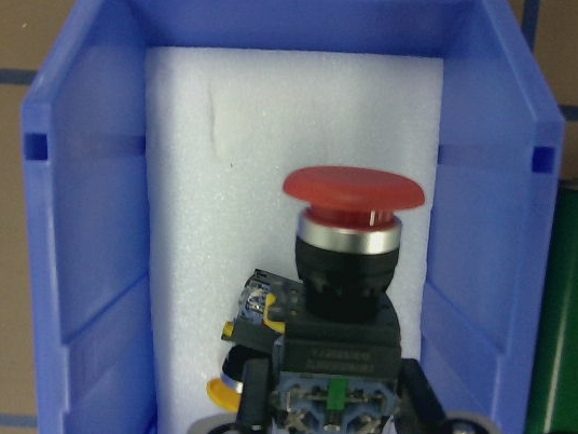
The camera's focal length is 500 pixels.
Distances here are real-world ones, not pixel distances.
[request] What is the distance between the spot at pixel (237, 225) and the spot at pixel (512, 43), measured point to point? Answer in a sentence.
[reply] In the real scene, the spot at pixel (237, 225) and the spot at pixel (512, 43) are separated by 0.182 m, point to point.
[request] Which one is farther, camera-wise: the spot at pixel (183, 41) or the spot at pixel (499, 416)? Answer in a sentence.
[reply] Of the pair the spot at pixel (183, 41) and the spot at pixel (499, 416), the one farther out is the spot at pixel (183, 41).
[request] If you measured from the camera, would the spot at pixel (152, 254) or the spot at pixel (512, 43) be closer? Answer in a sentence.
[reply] Looking at the spot at pixel (152, 254) and the spot at pixel (512, 43), the camera sits closer to the spot at pixel (512, 43).
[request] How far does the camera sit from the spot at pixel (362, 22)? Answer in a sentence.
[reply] The spot at pixel (362, 22) appears at a camera distance of 0.273 m.
